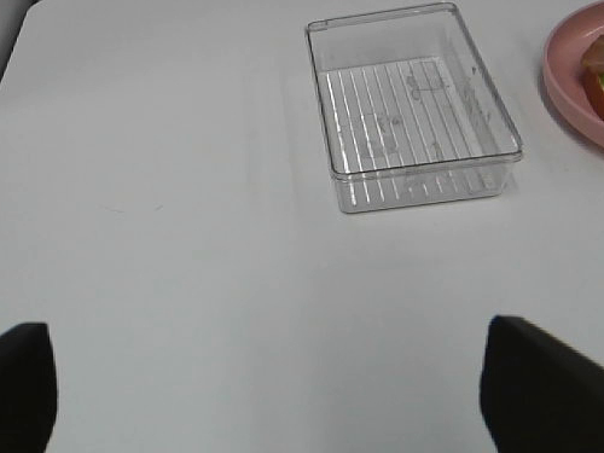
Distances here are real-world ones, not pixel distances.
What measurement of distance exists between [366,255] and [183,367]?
5.84 inches

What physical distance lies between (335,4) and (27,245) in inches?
15.42

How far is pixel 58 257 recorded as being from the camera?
44.4 cm

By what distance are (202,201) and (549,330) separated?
0.857ft

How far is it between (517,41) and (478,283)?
0.274 m

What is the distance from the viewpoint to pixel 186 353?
0.390m

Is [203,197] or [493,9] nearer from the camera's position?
[203,197]

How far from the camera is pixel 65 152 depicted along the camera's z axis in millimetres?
514

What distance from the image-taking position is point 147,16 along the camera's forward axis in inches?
25.06

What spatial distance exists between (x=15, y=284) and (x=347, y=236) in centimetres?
24.7

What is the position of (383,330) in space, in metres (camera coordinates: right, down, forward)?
(0.052, 0.067, 0.392)

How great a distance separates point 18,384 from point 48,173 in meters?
0.437

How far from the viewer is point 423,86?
537 millimetres

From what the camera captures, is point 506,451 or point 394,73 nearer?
point 506,451

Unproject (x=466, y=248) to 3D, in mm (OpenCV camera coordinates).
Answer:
(115, 15, 429)

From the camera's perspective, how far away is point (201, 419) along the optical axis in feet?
1.189

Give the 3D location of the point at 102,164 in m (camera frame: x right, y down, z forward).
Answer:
(-0.171, -0.053, 0.502)

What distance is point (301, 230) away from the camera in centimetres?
44.7

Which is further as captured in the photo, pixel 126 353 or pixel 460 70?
pixel 460 70

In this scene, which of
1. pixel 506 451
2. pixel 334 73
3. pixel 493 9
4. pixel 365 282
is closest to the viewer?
pixel 506 451

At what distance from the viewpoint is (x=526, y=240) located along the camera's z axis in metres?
0.430

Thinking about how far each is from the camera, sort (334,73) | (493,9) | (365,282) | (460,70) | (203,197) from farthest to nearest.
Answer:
(493,9), (334,73), (460,70), (203,197), (365,282)

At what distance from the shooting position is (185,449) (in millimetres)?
352
